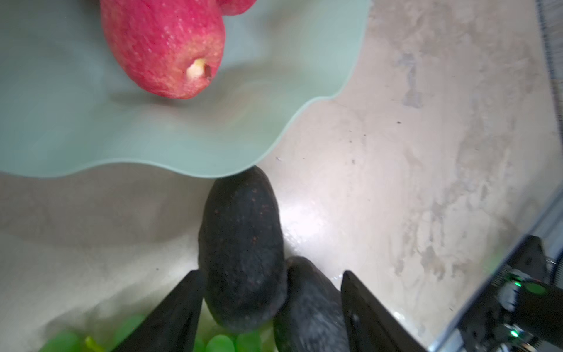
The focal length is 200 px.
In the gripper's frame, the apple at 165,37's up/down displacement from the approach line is 9.8 cm up.
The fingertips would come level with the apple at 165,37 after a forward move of 4.4 cm.
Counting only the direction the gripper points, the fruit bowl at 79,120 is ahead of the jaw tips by 2.8 cm.
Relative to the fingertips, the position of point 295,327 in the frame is lower.
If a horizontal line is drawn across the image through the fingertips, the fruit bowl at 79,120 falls above it.
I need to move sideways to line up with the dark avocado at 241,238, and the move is 1.5 cm to the left.
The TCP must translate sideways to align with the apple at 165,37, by 4.6 cm to the left.
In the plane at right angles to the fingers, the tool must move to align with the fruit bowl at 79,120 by 8.5 cm to the left and 6.7 cm up.
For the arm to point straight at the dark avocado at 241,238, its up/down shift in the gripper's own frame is 1.1 cm up.
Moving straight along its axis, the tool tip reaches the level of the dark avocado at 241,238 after 1.7 cm.
